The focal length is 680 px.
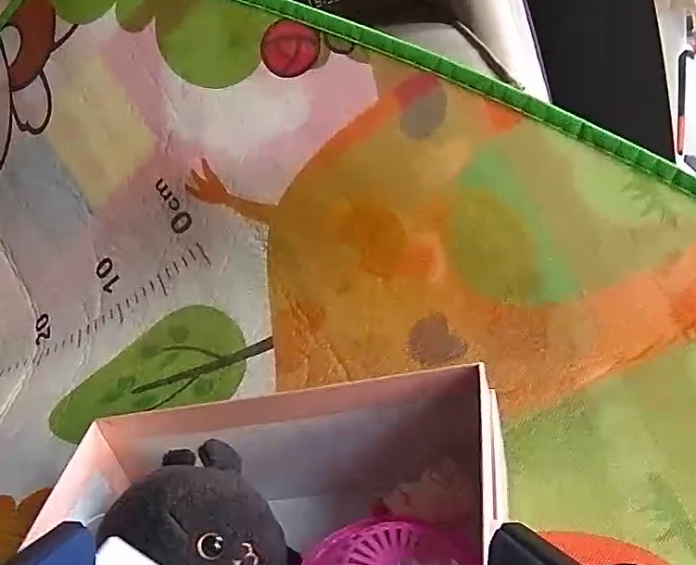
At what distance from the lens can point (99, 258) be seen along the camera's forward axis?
1.864ft

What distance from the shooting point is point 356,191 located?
454 mm

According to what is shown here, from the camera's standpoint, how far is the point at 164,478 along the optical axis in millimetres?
261

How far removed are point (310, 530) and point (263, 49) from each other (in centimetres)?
31.5

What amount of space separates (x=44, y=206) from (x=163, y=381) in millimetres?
221

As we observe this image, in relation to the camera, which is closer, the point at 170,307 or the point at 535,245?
the point at 535,245

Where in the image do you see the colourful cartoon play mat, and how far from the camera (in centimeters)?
(558, 261), 39.2 centimeters

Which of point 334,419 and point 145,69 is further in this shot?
point 145,69

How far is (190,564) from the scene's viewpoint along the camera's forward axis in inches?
9.20

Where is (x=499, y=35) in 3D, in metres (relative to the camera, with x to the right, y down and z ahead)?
(0.167, -0.270, 0.707)

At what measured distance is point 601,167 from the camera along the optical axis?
38.4 cm

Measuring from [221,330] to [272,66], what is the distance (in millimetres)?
192

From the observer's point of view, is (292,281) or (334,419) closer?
(334,419)

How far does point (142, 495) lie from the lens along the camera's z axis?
25.5 centimetres

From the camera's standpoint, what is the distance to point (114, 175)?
0.531 meters

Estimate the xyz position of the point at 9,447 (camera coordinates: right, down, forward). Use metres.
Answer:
(-0.250, 0.119, 0.457)

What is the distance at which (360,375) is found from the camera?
41.7 centimetres

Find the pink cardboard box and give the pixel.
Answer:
(493,483)

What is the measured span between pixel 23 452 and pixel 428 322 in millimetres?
298
